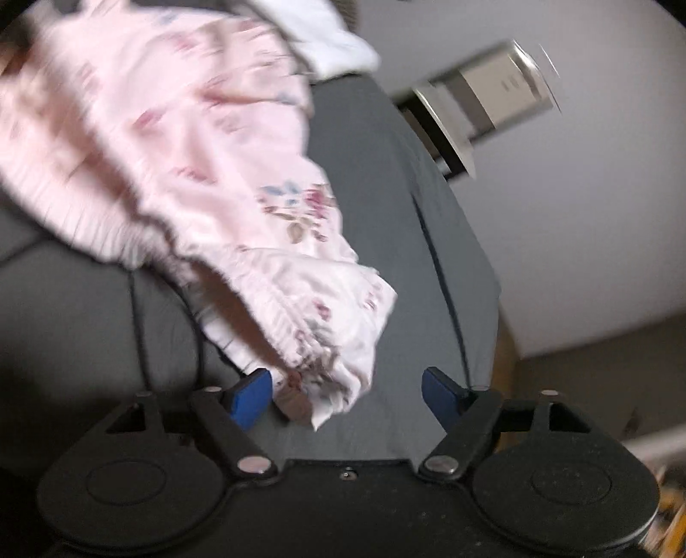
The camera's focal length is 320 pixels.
[request] How far is the surface at (380, 123) from where the picture was taken?
[reply] 40.4 cm.
[request] Is the surface at (217, 48) farther from the camera than the surface at (398, 281), or is it the other way around?
[reply] The surface at (398, 281).
[request] Could you check if the surface at (154, 313) is closer to the camera than 7 cm?
[reply] Nope.
